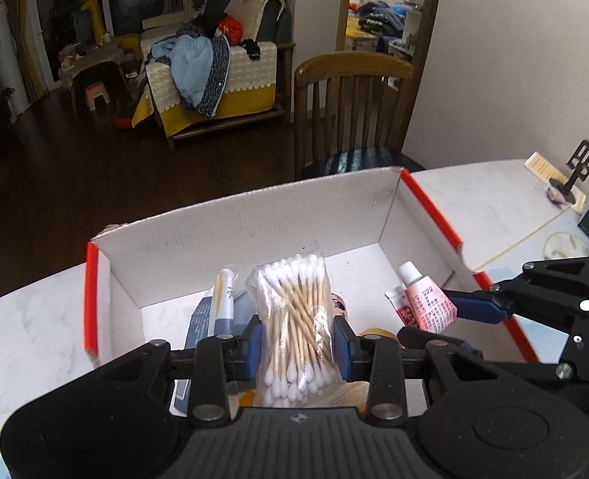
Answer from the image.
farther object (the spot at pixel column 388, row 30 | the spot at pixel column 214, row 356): The spot at pixel column 388, row 30.
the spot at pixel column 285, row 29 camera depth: 1.4m.
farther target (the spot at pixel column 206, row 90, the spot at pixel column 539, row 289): The spot at pixel column 206, row 90.
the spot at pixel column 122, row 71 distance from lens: 2.2m.
